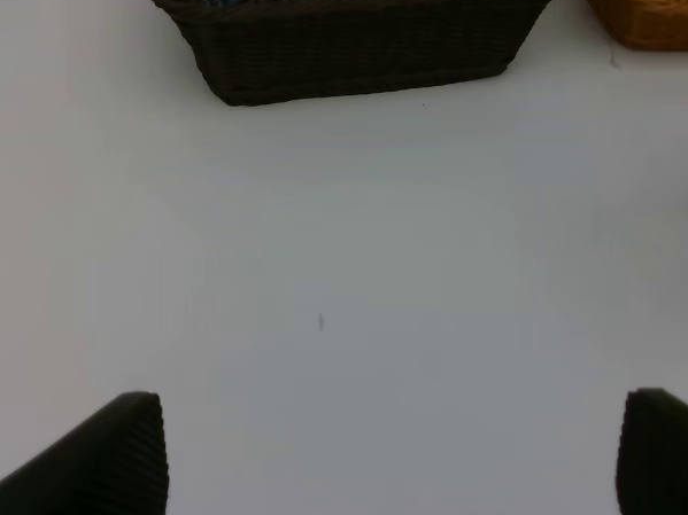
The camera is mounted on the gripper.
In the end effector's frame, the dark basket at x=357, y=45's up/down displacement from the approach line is 1.1 cm up.
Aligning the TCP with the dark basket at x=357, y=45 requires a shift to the left.
